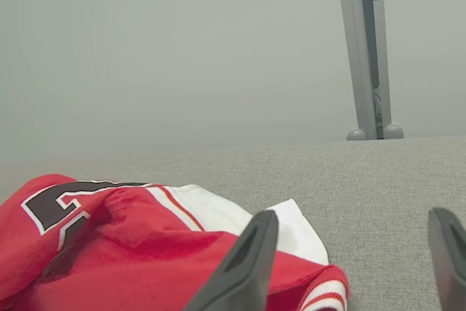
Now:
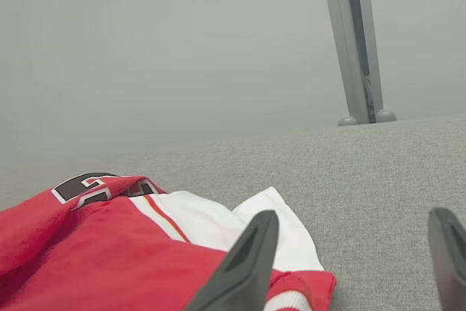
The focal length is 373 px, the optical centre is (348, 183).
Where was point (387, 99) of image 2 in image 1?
[396, 114]
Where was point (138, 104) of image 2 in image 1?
[155, 107]
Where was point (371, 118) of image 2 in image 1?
[379, 130]
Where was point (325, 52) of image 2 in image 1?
[338, 67]
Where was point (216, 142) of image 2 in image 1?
[234, 150]
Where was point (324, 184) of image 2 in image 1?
[336, 196]
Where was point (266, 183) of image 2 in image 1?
[283, 193]
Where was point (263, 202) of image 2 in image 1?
[282, 211]
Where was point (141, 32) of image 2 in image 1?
[163, 39]
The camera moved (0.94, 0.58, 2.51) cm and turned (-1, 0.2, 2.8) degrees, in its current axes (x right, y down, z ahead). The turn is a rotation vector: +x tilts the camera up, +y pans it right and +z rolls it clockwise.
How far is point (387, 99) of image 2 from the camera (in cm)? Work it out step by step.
Same point in image 1: (396, 114)
Lens distortion: small
Without the rotation = (396, 114) rotated by (1, -0.2, -2.8) degrees = (391, 105)
Shift in y = 105 − 99 = 6 px, too small to triangulate
Estimated depth ≈ 69.9 cm
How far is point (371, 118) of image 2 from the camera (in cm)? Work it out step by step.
Same point in image 1: (379, 130)
Lens distortion: small
Without the rotation = (379, 130) rotated by (1, -0.2, -2.8) degrees = (375, 122)
Shift in x = 375 − 371 = 4 px, too small to triangulate
Estimated depth ≈ 72.5 cm
